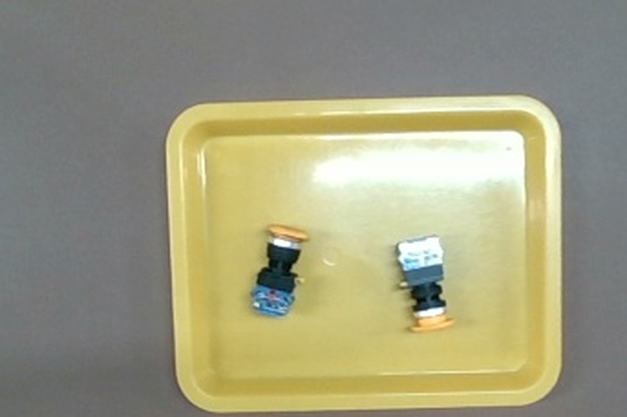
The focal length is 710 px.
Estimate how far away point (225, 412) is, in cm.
61.8
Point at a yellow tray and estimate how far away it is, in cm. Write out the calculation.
Pixel: (368, 172)
Edge pixels: (173, 258), (560, 249)
Apparent span = √((560 − 173)² + (258 − 249)²) = 387 px
True span ≈ 33.2 cm
Depth = focal length × true span ÷ apparent span = 710 × 33.2 ÷ 387 = 60.9 cm
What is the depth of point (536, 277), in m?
0.62
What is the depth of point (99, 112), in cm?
62.2
